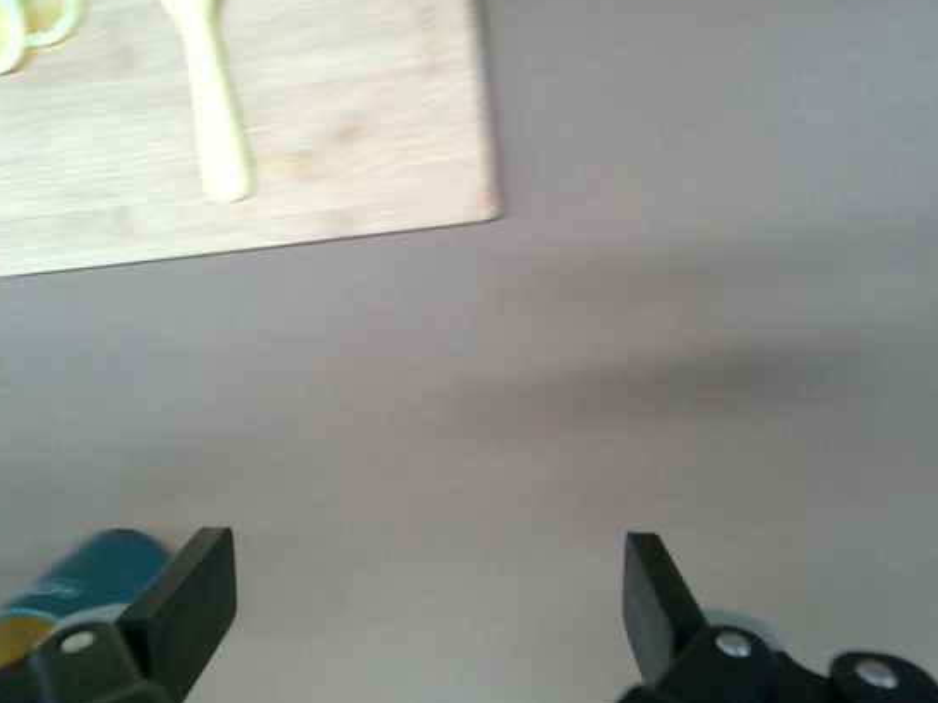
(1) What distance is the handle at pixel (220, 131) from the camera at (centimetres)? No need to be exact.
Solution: 40 cm.
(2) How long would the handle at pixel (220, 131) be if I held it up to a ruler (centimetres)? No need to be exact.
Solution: 11 cm.
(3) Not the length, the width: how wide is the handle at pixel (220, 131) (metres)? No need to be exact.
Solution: 0.03 m.
